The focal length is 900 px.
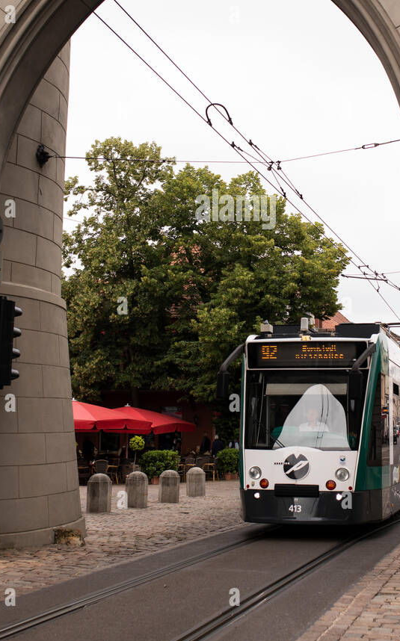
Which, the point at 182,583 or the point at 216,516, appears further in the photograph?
the point at 216,516

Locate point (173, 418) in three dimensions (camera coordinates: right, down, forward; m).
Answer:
(-0.94, 3.45, 32.41)

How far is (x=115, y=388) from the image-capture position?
133 feet

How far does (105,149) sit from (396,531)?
25579 millimetres

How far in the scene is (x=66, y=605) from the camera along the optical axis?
323 inches

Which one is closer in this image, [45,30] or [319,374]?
[45,30]

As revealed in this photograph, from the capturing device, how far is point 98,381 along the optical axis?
126ft

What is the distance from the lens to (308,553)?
40.6 ft

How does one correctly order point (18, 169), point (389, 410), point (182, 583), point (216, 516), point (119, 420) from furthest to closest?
point (119, 420) → point (216, 516) → point (389, 410) → point (18, 169) → point (182, 583)

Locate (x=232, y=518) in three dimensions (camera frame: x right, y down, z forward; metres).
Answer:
(0.64, 3.80, 17.78)

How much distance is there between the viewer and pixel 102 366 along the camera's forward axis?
37508mm

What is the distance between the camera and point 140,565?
10965 mm

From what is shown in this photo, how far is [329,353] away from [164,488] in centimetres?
883

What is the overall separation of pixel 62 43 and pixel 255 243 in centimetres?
2321

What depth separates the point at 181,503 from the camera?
21100mm

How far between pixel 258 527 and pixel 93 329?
2262 centimetres

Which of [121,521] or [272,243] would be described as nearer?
[121,521]

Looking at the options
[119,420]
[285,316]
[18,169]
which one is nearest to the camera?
[18,169]

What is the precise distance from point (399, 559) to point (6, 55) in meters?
7.89

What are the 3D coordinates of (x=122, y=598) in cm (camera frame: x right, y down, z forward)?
(-71, 256, 866)

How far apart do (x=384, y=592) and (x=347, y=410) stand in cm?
492

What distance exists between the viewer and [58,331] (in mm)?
13347

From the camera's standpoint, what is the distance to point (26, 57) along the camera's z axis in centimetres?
1104
